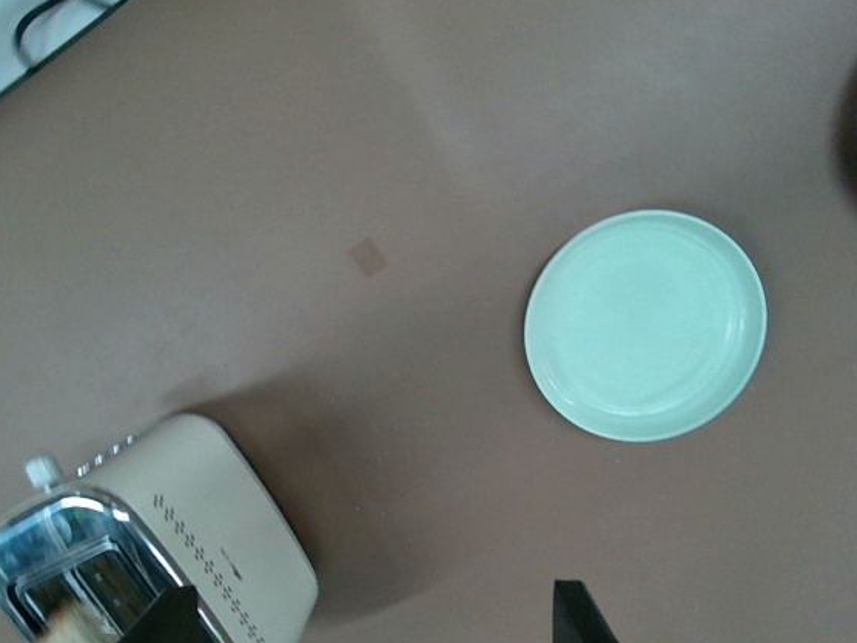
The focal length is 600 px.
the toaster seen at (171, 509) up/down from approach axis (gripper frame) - down 0.073 meters
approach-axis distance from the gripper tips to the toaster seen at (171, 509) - 0.296 meters
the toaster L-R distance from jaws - left 0.183 meters
